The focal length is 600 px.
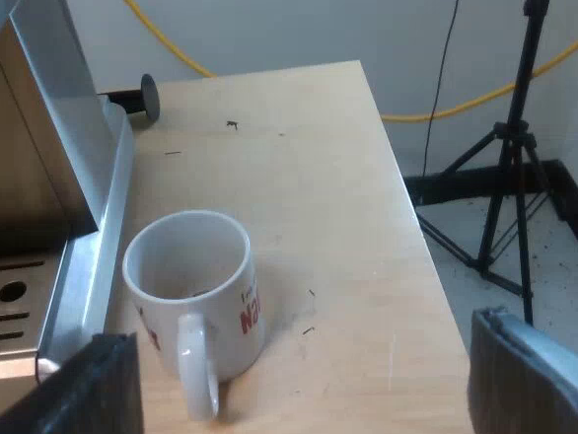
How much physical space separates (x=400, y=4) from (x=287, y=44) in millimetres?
247

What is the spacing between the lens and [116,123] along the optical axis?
1.908 ft

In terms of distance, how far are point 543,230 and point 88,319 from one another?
1.49 m

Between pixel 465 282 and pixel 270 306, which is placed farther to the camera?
pixel 465 282

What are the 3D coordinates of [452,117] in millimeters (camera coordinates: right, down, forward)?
(404, -245, 1502)

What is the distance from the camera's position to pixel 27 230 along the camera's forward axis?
1.510ft

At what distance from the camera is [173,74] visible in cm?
129.9

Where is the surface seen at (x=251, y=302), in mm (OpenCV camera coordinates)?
(-25, 57, 397)

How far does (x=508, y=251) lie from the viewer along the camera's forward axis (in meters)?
1.56

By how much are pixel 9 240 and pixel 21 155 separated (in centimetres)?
7.9

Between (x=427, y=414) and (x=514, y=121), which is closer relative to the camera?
(x=427, y=414)

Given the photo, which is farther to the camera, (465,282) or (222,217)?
(465,282)

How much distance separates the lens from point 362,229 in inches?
20.67

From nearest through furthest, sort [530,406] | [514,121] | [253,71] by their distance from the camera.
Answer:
[530,406] < [514,121] < [253,71]

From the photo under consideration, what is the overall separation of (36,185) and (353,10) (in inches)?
38.17

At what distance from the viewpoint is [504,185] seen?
1.37 m

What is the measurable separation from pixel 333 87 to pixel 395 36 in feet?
2.23

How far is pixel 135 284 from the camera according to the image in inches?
15.04

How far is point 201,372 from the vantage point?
0.35 m

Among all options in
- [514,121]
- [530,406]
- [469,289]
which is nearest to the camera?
[530,406]

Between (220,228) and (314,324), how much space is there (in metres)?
0.11

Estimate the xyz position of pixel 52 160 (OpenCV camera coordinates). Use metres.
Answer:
(-0.166, -0.040, 0.427)

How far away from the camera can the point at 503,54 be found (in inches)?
54.67
